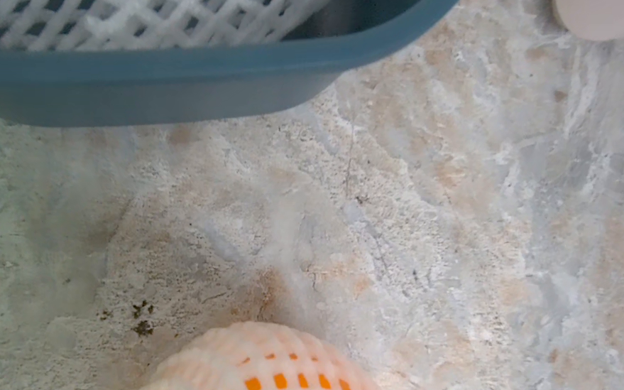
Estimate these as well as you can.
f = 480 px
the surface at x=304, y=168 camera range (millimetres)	169
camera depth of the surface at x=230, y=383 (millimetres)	106
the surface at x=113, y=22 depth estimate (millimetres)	148
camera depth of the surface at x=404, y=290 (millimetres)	175
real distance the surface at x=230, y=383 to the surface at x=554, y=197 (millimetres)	147
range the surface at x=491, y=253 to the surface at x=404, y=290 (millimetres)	36
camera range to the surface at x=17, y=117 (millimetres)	130
